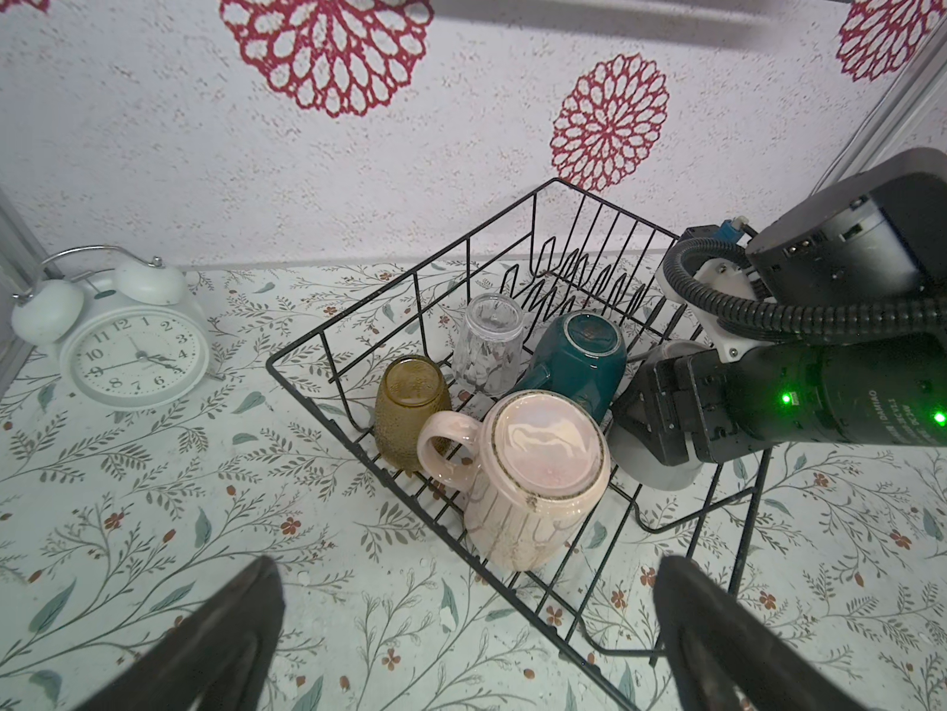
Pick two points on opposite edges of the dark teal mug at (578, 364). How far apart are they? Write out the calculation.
Physical span ≈ 7.1 cm
Endpoints: (536, 346), (619, 381)
Apparent span = √((619 − 536)² + (381 − 346)²) = 90 px
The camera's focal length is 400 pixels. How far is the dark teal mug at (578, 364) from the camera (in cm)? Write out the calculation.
Depth = focal length × physical span ÷ apparent span = 400 × 7.1 ÷ 90 = 31.6 cm
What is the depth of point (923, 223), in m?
0.136
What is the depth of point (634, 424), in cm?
29.8
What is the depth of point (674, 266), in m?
0.233
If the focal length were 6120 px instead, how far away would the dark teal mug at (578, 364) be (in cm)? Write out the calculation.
Depth = focal length × physical span ÷ apparent span = 6120 × 7.1 ÷ 90 = 482.8 cm
